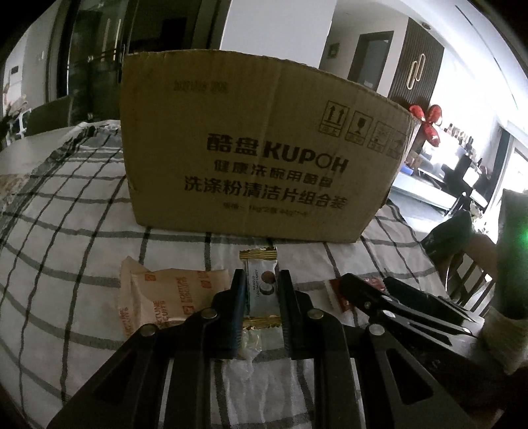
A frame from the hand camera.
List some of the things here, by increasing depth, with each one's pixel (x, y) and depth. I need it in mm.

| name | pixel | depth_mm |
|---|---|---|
| brown paper packet | [166, 298] | 98 |
| clear plastic wrapper | [251, 345] | 110 |
| cardboard box | [214, 141] | 121 |
| red balloon | [416, 110] | 1534 |

